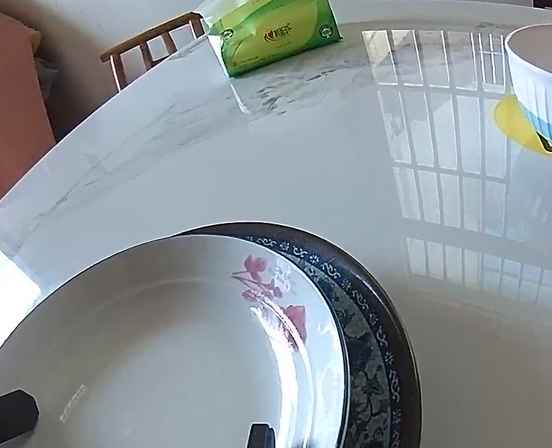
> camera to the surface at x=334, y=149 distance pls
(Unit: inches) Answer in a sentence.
Along the camera's viewing axis, the surface at x=334, y=149 is 11.2 inches out.
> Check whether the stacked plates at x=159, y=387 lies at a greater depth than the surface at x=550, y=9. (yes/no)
no
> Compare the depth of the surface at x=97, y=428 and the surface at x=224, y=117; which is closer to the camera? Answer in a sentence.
Depth-wise, of the surface at x=97, y=428 and the surface at x=224, y=117, the nearer is the surface at x=97, y=428.
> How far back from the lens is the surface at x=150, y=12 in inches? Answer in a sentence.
The surface at x=150, y=12 lies at roughly 59.2 inches from the camera.
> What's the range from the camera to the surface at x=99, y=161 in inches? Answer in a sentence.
The depth of the surface at x=99, y=161 is 17.0 inches.
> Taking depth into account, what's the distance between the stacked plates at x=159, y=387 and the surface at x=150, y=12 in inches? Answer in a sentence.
The distance from the stacked plates at x=159, y=387 to the surface at x=150, y=12 is 66.2 inches.
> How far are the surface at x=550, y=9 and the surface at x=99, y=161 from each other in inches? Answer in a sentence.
As the crow flies, the surface at x=550, y=9 to the surface at x=99, y=161 is 37.8 inches.
